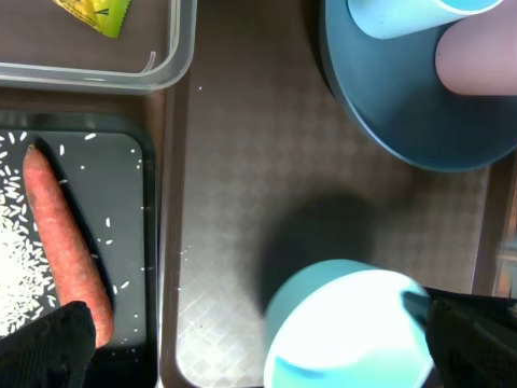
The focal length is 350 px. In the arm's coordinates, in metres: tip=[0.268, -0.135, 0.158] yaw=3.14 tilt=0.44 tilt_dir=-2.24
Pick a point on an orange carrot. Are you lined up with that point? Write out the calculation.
Orange carrot: at (71, 262)
Spot straight below the gripper: (192, 215)
Offset right in the picture: about -0.076 m
Offset up in the picture: about -0.023 m
Picture right, in the arm's axes = (cos(yaw), sin(yaw)) = (cos(3.14), sin(3.14)) = (-1.000, 0.002)
Picture up, in the arm's axes = (-sin(yaw), cos(yaw)) = (-0.002, -1.000)
Move = offset right * picture right + offset up * picture up = -0.076 * (-1.000, 0.002) + (-0.023) * (-0.002, -1.000) = (0.076, 0.023) m
Target = tip + move = (0.268, -0.135) + (0.076, 0.023) = (0.344, -0.112) m
Length of the move = sqrt(0.076^2 + 0.023^2) = 0.079 m
Lined up (within 0.02 m)? 0.079 >= 0.02, so no
